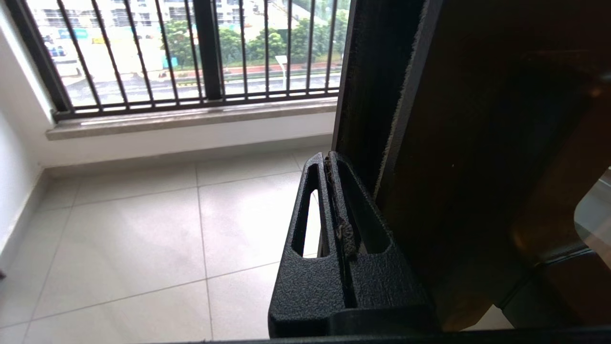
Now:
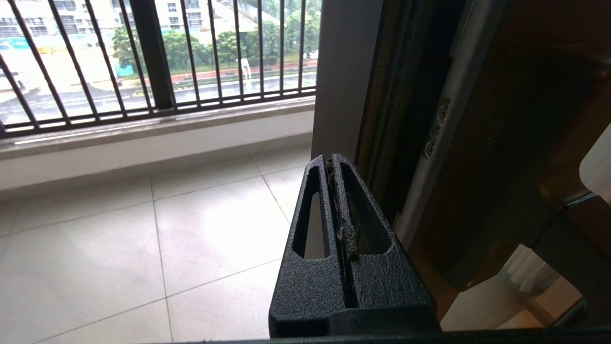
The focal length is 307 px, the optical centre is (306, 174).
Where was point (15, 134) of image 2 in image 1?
[83, 115]
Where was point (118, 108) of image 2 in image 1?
[172, 96]
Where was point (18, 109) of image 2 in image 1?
[87, 93]
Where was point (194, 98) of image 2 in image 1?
[242, 91]
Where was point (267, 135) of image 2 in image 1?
[308, 131]
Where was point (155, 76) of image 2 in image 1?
[207, 68]
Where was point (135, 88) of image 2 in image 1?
[189, 79]
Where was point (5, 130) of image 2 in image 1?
[75, 111]
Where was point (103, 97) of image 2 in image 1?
[159, 86]
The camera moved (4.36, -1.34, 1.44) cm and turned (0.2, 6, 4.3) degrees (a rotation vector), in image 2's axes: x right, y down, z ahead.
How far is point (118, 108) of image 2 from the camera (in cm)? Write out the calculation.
In image 1: (172, 96)
Lens distortion: small
With the camera's turn undone = (172, 96) rotated by (-0.2, -6, -4.3) degrees = (126, 105)
Parallax in x = 126 - 118 = 8 px, too small to triangulate
Depth by eye ≈ 171.5 cm
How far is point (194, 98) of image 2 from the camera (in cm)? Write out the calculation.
In image 1: (242, 91)
Lens distortion: small
With the camera's turn undone = (242, 91) rotated by (-0.2, -6, -4.3) degrees = (201, 96)
Parallax in x = 201 - 194 = 7 px, too small to triangulate
Depth by eye ≈ 187.6 cm
